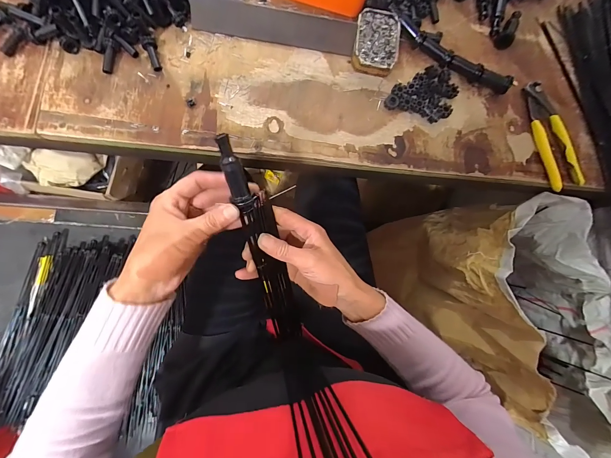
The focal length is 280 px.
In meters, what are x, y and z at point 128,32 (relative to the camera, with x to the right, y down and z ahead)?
(-0.218, -0.242, 0.346)

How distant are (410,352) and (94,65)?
521mm

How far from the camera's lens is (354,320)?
331mm

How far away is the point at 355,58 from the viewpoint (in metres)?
0.380

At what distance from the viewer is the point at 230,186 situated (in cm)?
26.3

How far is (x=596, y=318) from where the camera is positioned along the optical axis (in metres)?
0.434

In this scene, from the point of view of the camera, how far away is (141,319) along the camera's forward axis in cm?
27.8

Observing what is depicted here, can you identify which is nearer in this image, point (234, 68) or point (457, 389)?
point (457, 389)

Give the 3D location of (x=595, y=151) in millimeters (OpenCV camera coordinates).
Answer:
(435, -116, 419)

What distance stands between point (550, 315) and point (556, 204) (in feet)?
0.984

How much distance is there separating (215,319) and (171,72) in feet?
1.138

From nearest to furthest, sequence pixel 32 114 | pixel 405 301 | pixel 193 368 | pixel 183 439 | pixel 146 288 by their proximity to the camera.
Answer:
pixel 183 439
pixel 146 288
pixel 32 114
pixel 193 368
pixel 405 301

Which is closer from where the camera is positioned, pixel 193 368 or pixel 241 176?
pixel 241 176

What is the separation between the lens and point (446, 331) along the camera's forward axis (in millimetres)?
517

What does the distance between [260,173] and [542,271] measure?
2.896 ft

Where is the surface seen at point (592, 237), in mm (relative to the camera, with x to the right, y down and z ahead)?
(552, 17, 538)

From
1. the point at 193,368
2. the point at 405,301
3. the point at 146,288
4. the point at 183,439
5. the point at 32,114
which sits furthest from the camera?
the point at 405,301

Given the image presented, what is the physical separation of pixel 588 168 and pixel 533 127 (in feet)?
0.370

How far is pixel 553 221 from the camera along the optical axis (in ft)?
1.459

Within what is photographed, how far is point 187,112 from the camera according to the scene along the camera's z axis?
0.357 m

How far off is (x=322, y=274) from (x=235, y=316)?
21.0 centimetres

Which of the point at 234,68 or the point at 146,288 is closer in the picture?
the point at 146,288

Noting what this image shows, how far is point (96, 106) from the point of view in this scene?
34.1 centimetres
